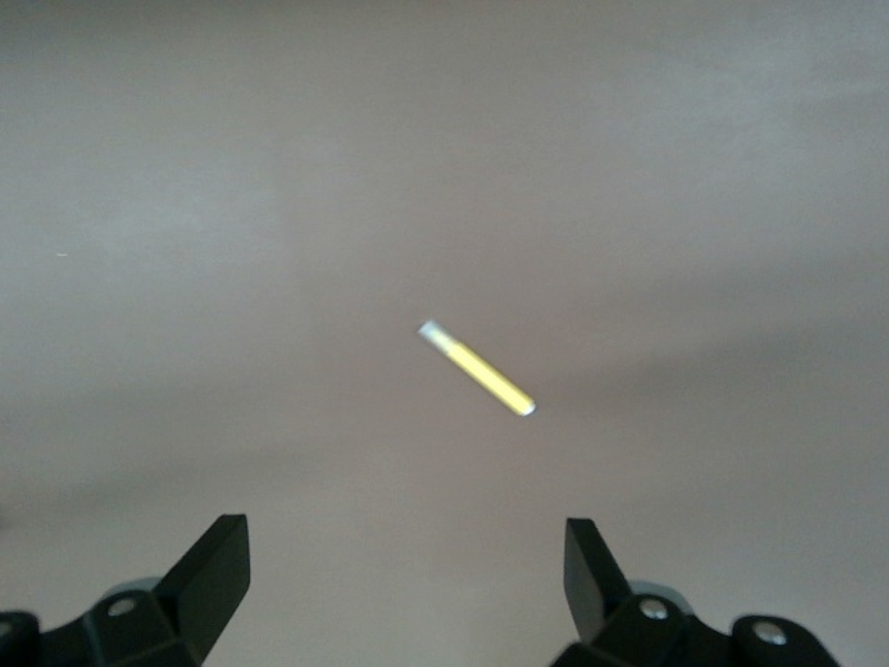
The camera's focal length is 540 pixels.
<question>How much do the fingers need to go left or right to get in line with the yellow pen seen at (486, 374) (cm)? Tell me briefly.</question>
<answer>Around 5.1 cm right.</answer>
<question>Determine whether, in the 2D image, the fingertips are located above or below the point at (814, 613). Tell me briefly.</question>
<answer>The fingertips appear above the point at (814, 613) in the 2D image.</answer>
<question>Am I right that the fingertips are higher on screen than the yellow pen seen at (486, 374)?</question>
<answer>No.</answer>
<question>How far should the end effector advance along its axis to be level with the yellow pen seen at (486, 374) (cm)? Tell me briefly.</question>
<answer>Roughly 34.9 cm.</answer>
